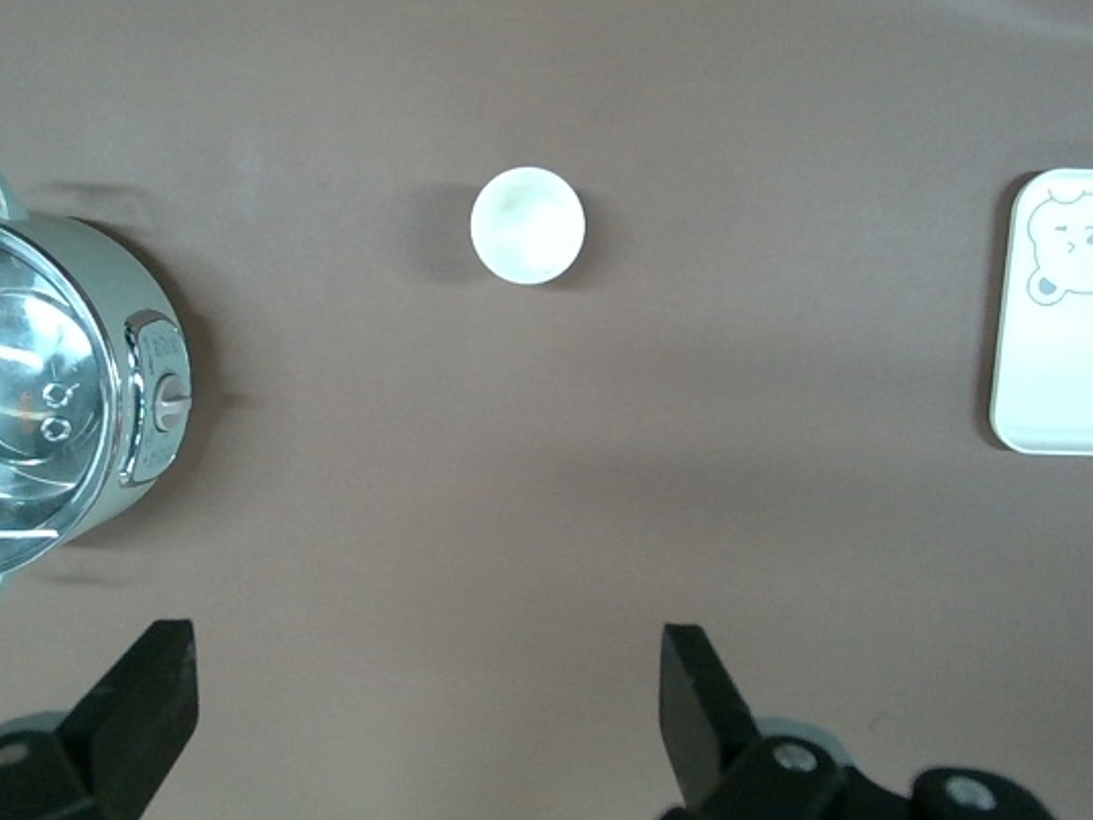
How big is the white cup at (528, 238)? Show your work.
Actual span ≈ 7.8 cm
Edges: (528, 168), (528, 284)
Apparent span = 284 − 168 = 116 px
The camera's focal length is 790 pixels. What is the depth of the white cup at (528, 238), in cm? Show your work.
Distance from the camera = focal length × actual span ÷ apparent span = 790 × 7.8 ÷ 116 = 53.1 cm
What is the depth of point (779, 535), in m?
0.64
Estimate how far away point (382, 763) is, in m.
0.67
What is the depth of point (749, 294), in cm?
61.9
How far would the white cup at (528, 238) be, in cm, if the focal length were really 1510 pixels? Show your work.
Distance from the camera = focal length × actual span ÷ apparent span = 1510 × 7.8 ÷ 116 = 101.5 cm
